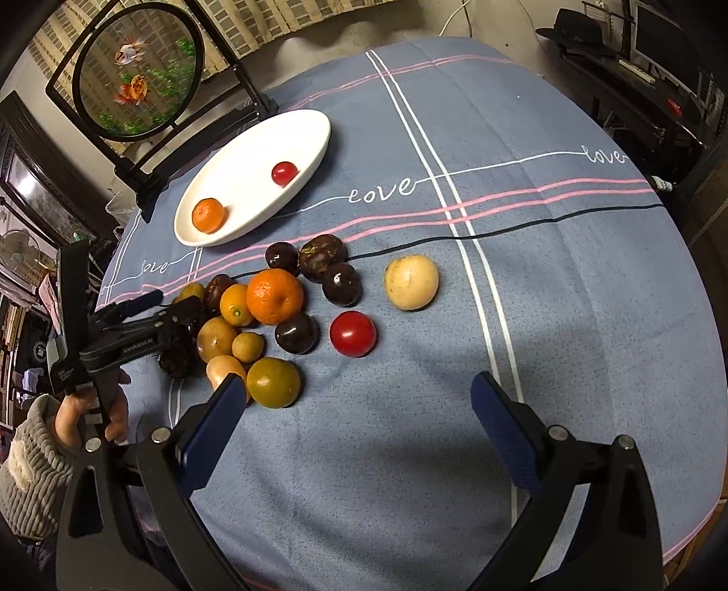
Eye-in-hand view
For the red tomato at (352,333), is its width over 70mm?
No.
From where this photo was taken, how far away is the red tomato at (352,333)? In millimeters, please.
Roughly 185mm.
